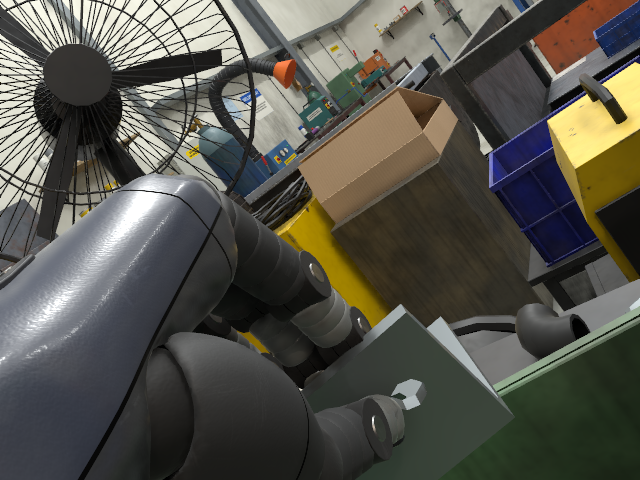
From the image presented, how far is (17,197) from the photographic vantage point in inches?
174.69

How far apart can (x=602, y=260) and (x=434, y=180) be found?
2.560 feet

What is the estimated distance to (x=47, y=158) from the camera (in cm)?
480.7

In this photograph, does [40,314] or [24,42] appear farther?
[24,42]

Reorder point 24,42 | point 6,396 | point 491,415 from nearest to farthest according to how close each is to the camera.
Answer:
point 6,396 → point 491,415 → point 24,42

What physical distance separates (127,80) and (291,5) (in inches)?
376.66

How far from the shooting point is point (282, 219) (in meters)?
2.263

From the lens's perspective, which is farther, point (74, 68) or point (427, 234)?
point (427, 234)

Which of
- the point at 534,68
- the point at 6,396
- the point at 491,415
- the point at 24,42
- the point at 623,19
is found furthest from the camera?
the point at 534,68

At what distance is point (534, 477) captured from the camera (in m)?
0.353

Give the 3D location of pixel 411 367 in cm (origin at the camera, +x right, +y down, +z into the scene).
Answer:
(2.8, 3.9, 18.5)

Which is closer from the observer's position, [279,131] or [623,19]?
[623,19]

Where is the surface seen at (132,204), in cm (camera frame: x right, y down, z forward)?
(-3.8, -0.7, 12.2)

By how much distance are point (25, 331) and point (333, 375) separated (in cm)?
11.1

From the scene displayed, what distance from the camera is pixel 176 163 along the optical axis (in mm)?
5638

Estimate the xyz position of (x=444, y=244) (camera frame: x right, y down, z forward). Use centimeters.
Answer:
(43.2, 1.6, 210.7)

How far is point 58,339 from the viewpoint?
0.272 ft

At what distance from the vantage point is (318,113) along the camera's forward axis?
8.029 metres

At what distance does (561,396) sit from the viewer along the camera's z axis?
0.333 m

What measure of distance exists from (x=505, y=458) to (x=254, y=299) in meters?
0.240

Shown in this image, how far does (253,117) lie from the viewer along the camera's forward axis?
114.8 cm

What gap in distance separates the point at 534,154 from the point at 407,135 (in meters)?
0.457

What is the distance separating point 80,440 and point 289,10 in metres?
10.417
